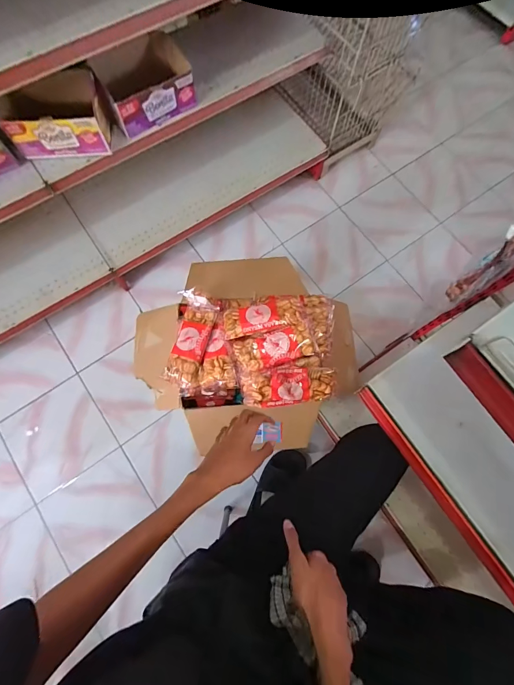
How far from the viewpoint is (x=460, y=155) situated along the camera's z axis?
1.51 metres

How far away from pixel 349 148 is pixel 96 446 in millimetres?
1483

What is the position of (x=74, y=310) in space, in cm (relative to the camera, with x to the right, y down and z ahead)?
(-62.4, -10.9, 111.1)

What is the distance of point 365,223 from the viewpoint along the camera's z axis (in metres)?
1.50

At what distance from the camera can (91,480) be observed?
1.04m

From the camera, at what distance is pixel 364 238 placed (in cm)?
129.2

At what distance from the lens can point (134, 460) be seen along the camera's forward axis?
105.7cm

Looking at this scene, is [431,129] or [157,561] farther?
[431,129]

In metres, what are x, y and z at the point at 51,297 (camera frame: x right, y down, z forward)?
(-0.662, -0.144, 1.047)

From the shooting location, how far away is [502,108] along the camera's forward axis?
150.4 centimetres

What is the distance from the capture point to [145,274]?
120.5 cm

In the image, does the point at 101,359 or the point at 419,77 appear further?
the point at 419,77

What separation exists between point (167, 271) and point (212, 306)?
0.55m

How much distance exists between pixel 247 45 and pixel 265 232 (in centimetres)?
54.7

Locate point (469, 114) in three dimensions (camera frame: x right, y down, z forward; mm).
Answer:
(990, -1063, 1520)

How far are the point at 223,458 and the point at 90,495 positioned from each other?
76.3 cm

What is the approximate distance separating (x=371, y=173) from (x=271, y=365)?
1.11m

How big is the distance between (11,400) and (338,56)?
1.58 m

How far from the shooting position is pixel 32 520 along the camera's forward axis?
993 mm

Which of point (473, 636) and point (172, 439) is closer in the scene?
point (473, 636)

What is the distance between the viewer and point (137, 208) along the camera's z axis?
1083mm

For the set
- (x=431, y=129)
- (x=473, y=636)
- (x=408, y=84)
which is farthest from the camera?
(x=431, y=129)

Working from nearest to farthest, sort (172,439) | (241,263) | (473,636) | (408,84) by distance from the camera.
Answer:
1. (473,636)
2. (241,263)
3. (172,439)
4. (408,84)
